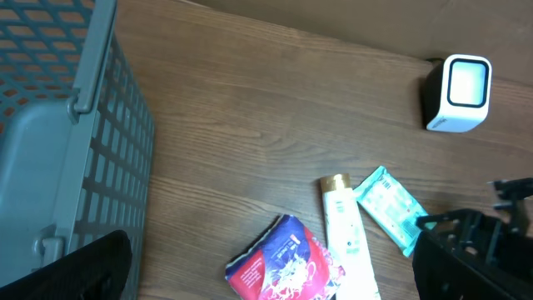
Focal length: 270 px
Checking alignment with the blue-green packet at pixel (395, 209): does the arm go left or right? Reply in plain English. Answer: With the gripper as reference, the blue-green packet at pixel (395, 209) sits to the right.
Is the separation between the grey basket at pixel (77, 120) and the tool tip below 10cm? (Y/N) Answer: N
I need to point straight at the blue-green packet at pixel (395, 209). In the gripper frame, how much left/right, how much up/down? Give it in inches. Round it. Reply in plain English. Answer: The sideways and vertical offset from the gripper's axis to the blue-green packet at pixel (395, 209) is 8in to the right and 8in down.
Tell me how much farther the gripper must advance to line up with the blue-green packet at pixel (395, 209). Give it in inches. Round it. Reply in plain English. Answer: The gripper's remaining advance to be level with the blue-green packet at pixel (395, 209) is 12in.
